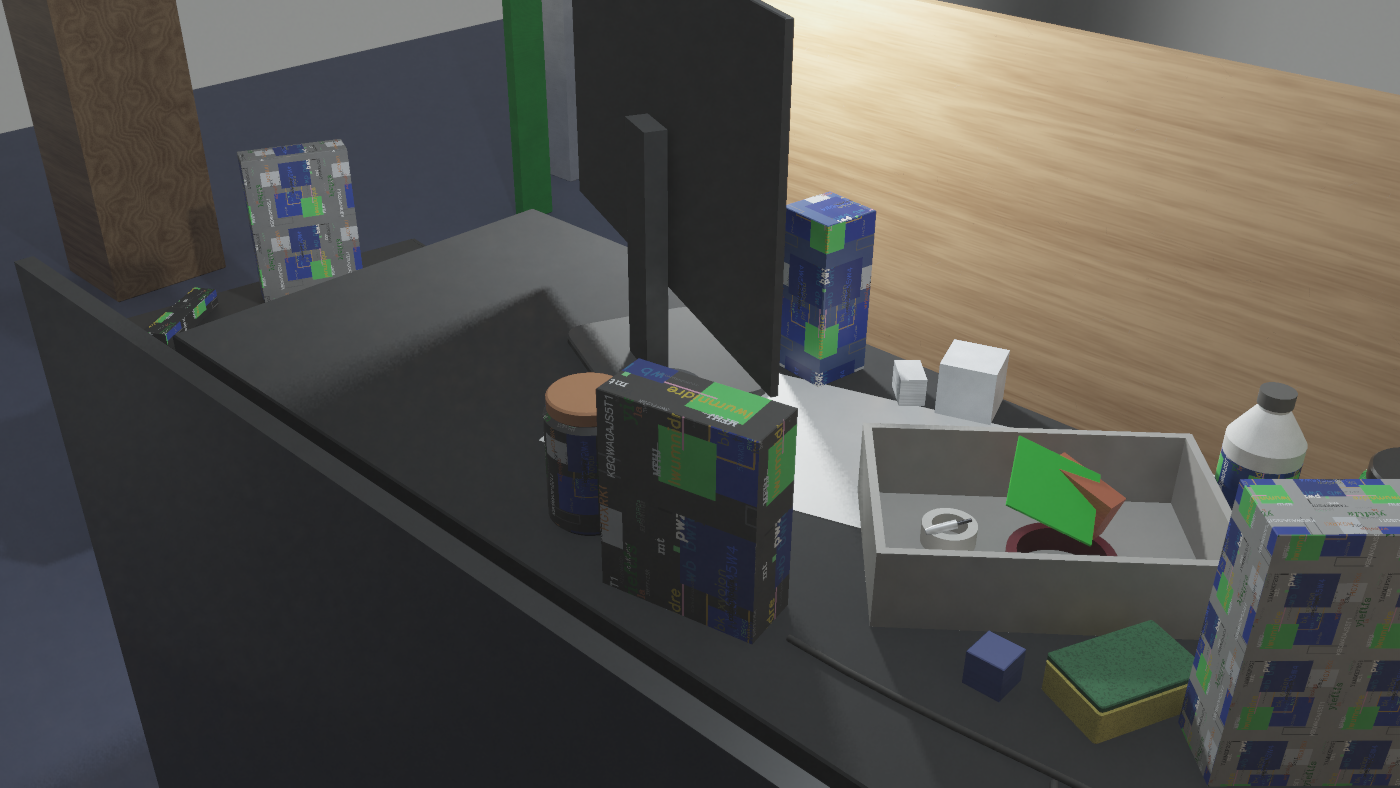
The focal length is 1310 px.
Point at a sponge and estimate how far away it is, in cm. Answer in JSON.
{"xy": [1119, 680], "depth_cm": 97.2}
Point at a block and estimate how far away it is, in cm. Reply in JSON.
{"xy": [993, 666], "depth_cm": 99.3}
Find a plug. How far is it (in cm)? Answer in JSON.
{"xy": [945, 526], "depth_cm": 114.9}
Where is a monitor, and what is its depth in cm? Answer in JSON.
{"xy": [688, 180], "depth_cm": 127.9}
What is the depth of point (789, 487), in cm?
103.6
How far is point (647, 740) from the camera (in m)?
0.833
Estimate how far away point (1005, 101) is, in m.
1.680
